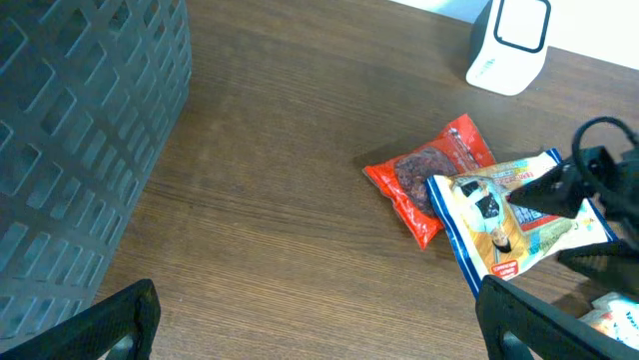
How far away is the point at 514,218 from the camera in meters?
0.356

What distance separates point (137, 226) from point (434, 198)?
0.326 meters

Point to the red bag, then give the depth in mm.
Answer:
(422,177), 382 mm

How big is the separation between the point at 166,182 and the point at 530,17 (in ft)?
1.742

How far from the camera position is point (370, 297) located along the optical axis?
1.152 feet

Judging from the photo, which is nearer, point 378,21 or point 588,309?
point 588,309

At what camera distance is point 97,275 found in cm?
29.1

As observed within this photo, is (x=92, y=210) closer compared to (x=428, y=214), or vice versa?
(x=92, y=210)

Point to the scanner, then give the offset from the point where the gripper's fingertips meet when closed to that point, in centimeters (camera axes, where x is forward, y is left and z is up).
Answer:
(509, 40), offset (34.8, -26.3, 22.8)

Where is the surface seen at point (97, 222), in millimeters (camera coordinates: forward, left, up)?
(260, 181, -33)

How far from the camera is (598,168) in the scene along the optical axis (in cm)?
27.3

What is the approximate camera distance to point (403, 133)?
441 millimetres

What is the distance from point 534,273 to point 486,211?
0.116 m

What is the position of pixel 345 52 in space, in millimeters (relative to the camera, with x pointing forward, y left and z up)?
(482, -38, 191)

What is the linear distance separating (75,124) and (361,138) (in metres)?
0.310

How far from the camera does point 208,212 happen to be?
14.21 inches

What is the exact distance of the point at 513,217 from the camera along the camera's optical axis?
356 mm

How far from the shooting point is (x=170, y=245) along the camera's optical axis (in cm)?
34.2

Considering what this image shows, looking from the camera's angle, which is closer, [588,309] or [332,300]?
[332,300]
